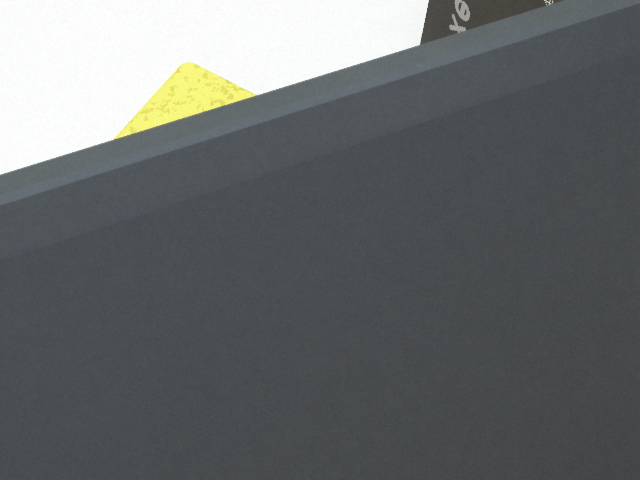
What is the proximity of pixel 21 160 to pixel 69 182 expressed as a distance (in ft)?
0.856

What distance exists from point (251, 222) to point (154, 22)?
29.0 cm

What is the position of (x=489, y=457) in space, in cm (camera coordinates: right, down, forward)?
(3.0, 3.8, 24.0)

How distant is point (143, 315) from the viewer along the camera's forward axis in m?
0.198

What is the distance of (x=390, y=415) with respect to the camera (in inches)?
8.91

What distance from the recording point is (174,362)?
204 millimetres

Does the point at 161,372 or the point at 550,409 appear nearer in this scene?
the point at 161,372

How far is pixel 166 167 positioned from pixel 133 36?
0.955ft

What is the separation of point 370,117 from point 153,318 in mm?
43

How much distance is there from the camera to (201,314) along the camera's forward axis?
7.96 inches

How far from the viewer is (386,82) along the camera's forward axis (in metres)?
0.200

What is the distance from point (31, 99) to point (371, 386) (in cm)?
26.2

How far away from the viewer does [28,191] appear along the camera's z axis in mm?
183

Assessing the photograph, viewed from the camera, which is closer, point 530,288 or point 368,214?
point 368,214

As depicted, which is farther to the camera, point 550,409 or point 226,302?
point 550,409

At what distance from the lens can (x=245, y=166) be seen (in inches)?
7.69

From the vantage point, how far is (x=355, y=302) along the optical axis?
0.700 feet

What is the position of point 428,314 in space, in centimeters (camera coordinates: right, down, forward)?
(1.7, 1.2, 22.1)

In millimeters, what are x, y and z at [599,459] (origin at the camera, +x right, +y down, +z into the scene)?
(51, 40, 253)

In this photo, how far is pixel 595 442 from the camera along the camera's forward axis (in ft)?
0.821

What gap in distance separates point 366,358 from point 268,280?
2.4cm
